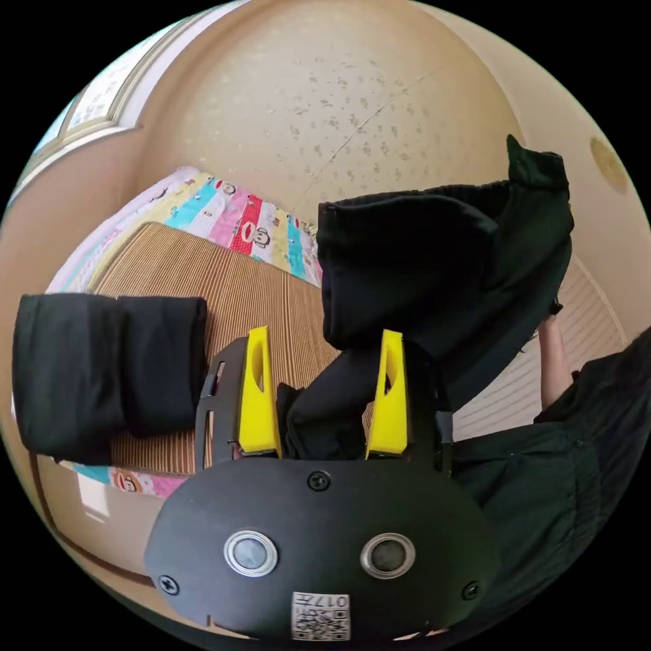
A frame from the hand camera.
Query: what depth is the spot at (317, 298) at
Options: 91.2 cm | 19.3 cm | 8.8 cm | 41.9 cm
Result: 91.2 cm
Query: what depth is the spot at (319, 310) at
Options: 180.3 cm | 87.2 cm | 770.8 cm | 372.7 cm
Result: 87.2 cm
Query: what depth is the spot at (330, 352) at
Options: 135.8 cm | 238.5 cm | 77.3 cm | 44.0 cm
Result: 77.3 cm
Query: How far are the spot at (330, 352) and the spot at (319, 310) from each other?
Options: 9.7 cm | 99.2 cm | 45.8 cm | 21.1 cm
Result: 21.1 cm
